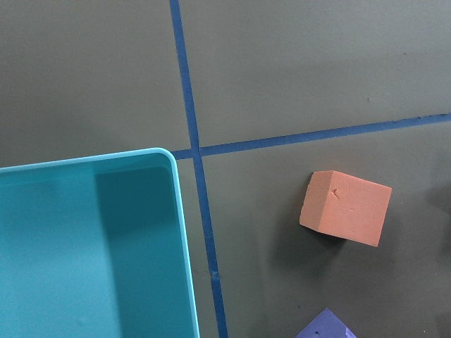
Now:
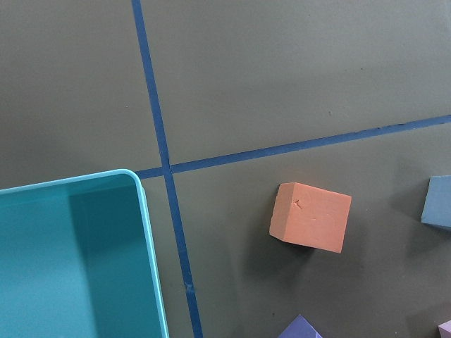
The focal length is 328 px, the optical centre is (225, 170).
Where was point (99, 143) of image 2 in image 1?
[127, 121]
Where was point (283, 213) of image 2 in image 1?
[318, 203]
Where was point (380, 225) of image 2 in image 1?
[414, 220]
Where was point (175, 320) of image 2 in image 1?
[198, 307]
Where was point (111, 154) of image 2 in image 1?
[139, 133]
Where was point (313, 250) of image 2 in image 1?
[345, 242]
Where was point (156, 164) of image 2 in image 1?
[184, 146]
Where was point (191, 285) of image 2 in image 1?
[216, 272]
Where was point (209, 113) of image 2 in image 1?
[242, 94]
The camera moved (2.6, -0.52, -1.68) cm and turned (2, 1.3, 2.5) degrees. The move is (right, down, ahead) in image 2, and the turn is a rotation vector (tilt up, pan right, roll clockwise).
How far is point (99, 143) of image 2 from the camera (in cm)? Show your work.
Match in image 1: (127, 121)
Lens distortion: small
With the camera's turn undone = (127, 121) rotated by (-2, -1.3, -2.5) degrees = (117, 137)
Shift in x = 117 − 99 = 18 px
Pixels from centre = 117 − 225 = -108 px
Depth = (focal length × move right − pixels from centre × move ahead) / shift = (328 × 2.6 − (-108) × (-1.68)) / 18 = (852.8 − 181.44) / 18 = 671.36 / 18 = 37.3 cm
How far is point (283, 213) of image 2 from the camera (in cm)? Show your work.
Match in image 1: (318, 203)
Lens distortion: small
With the camera's turn undone = (318, 203) rotated by (-2, -1.3, -2.5) degrees = (312, 210)
Shift in x = 312 − 283 = 29 px
Pixels from centre = 312 − 225 = 87 px
Depth = (focal length × move right − pixels from centre × move ahead) / shift = (328 × 2.6 − 87 × (-1.68)) / 29 = (852.8 − (-146.16)) / 29 = 998.96 / 29 = 34.4 cm
